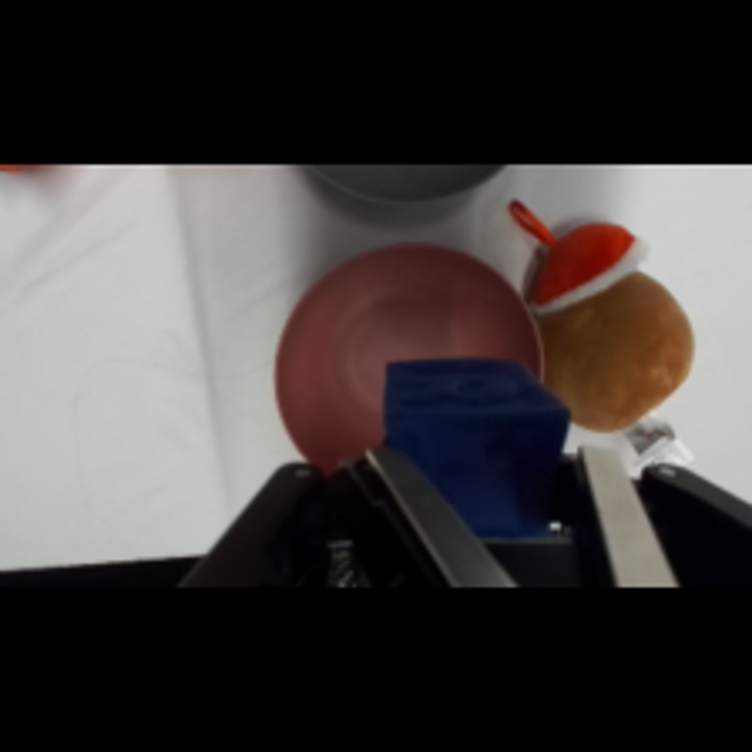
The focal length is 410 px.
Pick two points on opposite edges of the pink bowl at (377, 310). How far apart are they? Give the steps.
Actual size ~ 16.4 cm
Edges: (279, 394), (511, 289)
Apparent size = sqrt((511 - 279)**2 + (394 - 289)**2) = 255 px
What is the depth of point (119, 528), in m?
0.341
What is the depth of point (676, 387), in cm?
26.0
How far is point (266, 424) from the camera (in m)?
0.323
